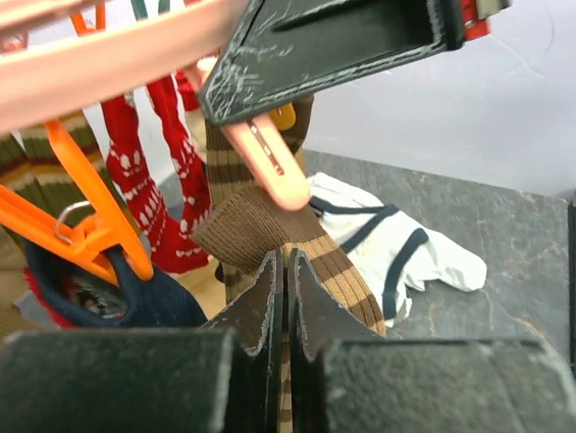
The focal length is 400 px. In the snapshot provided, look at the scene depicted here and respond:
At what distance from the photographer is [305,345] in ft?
0.225

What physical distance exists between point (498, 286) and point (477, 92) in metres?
0.326

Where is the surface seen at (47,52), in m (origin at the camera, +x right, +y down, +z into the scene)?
(-0.058, -0.040, 0.096)

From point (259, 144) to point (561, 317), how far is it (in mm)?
515

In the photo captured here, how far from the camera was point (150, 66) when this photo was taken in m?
0.118

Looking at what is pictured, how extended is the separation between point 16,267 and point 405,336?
43.9 centimetres

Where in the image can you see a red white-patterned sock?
(135, 183)

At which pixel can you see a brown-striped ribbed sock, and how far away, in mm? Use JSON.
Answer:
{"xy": [257, 234], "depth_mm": 156}

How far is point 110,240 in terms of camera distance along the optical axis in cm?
13.1

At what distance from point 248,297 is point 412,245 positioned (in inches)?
16.93

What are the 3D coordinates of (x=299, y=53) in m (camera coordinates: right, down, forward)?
(0.004, -0.056, 0.136)

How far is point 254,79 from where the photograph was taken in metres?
0.136

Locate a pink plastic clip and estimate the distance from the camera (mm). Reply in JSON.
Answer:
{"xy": [271, 163], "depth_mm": 147}

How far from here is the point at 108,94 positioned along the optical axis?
11.1 cm

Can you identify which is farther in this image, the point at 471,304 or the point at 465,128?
the point at 465,128

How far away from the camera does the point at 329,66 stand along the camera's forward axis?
0.137 m

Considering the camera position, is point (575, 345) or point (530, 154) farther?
point (530, 154)

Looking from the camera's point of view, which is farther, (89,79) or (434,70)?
(434,70)

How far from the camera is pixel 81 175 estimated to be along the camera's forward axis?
0.121 m

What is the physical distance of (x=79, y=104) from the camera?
0.345 ft
